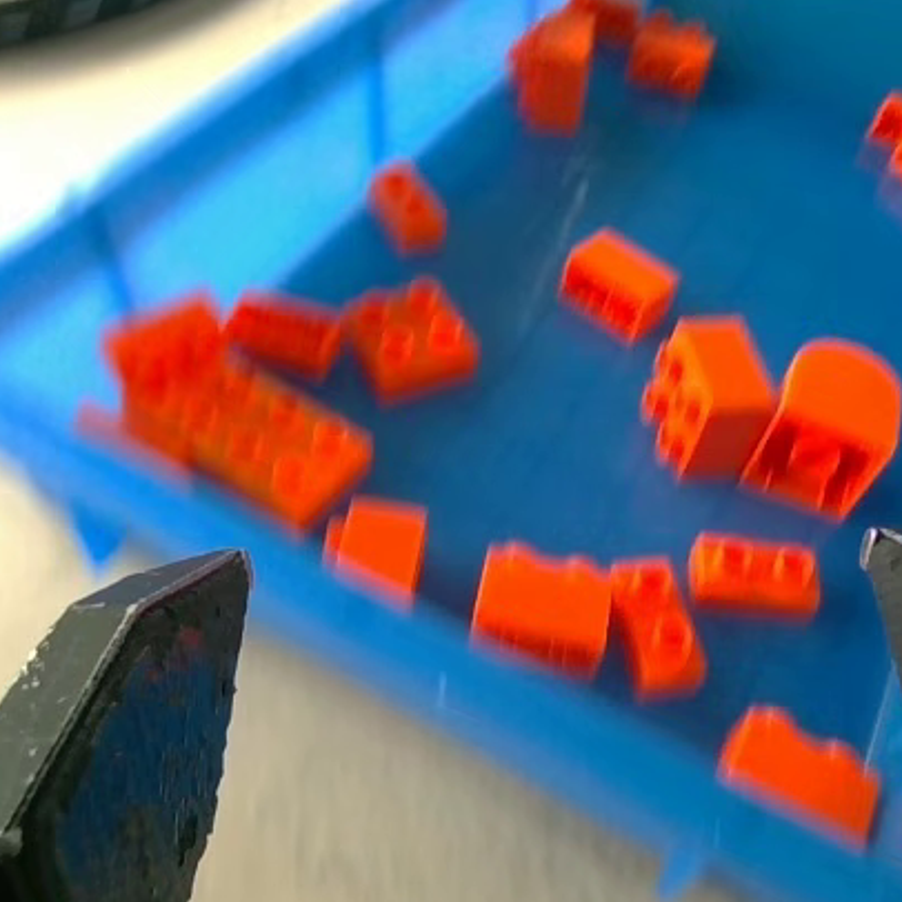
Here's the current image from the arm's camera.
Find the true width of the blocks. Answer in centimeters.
Approx. 3.6 centimetres
